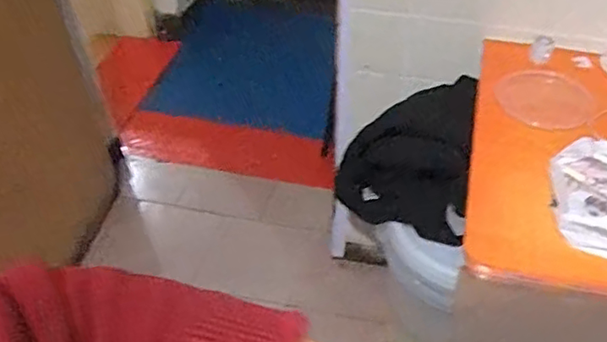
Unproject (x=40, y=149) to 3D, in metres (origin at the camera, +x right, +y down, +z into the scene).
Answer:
(-0.638, -0.050, 1.531)

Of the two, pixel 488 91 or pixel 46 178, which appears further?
pixel 46 178

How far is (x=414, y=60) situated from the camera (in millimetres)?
1333

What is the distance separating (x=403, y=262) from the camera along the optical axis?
130.7 centimetres

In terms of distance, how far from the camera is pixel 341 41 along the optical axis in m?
1.49

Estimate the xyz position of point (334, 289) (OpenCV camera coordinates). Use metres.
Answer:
(0.097, 0.370, 1.850)

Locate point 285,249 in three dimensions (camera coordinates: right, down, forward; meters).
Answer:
(-0.057, 0.252, 1.933)

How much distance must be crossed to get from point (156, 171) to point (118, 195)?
15.3 centimetres

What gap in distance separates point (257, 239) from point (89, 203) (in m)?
0.53

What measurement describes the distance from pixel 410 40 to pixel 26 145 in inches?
36.12

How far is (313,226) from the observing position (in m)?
1.90

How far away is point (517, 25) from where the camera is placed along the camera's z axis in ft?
3.93

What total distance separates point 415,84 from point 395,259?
39.5cm

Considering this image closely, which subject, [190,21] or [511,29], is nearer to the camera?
[511,29]

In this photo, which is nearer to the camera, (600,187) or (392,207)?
(600,187)

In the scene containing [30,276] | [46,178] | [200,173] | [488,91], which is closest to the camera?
[30,276]

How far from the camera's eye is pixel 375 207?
4.325 ft

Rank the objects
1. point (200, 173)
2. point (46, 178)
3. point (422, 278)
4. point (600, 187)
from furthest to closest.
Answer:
point (200, 173), point (46, 178), point (422, 278), point (600, 187)

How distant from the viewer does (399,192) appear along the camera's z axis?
1.27 meters

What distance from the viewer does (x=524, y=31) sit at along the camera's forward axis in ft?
3.90

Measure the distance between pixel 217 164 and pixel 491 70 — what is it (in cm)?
139.0

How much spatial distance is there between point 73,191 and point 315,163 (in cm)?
90.1

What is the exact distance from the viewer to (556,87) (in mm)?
1129
